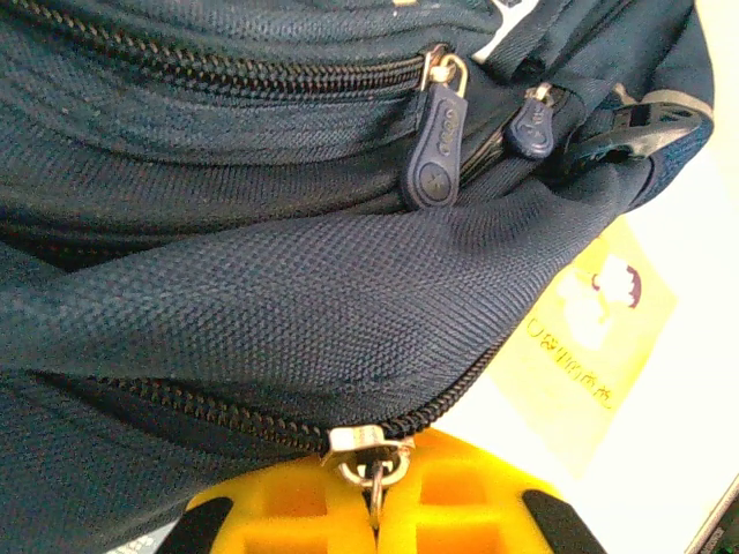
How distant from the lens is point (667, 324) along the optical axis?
415mm

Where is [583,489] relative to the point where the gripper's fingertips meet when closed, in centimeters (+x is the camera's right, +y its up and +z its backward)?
(15.7, -12.4, -24.1)

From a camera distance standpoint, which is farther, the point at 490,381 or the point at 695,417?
the point at 695,417

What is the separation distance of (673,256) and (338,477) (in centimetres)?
47.8

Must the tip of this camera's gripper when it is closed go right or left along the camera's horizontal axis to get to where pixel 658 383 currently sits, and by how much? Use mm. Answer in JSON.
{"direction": "right", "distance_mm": 252}

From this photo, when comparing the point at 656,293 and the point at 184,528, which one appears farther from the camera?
the point at 656,293

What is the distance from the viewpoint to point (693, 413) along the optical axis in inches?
16.50

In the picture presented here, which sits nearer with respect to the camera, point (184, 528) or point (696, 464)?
point (184, 528)

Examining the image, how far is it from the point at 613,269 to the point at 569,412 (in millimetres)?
129

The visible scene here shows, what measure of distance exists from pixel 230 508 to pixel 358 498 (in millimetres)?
18

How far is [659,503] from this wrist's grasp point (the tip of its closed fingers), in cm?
40.6

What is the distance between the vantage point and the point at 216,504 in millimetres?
62

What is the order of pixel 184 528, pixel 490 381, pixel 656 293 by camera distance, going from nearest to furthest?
pixel 184 528
pixel 490 381
pixel 656 293

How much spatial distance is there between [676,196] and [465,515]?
0.515 m

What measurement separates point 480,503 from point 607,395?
339mm

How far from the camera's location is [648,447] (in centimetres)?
37.9

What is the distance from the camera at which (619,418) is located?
362 millimetres

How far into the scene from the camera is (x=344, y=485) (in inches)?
2.83

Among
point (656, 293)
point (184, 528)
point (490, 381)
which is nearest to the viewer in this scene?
point (184, 528)

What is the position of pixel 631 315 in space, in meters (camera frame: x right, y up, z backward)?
(0.220, -0.033, -0.381)

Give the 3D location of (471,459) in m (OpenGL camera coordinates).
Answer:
(0.017, -0.030, -0.074)

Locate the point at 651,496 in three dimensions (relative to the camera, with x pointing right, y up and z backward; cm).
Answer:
(23.5, -18.4, -37.5)

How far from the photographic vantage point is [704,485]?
415 mm

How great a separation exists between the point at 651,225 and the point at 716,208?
0.145 meters

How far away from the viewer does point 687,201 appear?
1.551 ft

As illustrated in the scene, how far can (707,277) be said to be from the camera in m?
0.469

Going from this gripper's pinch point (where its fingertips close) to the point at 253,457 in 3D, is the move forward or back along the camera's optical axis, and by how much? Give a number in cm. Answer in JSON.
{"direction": "back", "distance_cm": 2.3}
